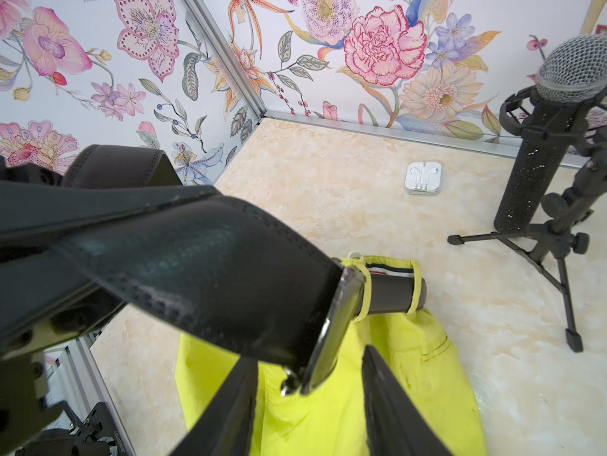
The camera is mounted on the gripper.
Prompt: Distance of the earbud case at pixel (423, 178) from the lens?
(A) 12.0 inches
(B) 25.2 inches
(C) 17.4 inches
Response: C

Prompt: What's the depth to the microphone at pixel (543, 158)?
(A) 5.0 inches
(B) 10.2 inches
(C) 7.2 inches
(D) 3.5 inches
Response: B

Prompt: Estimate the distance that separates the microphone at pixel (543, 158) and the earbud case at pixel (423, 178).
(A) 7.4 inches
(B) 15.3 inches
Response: A

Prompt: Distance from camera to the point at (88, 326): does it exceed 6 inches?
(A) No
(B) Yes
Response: A

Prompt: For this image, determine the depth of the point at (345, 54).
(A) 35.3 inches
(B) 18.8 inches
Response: B

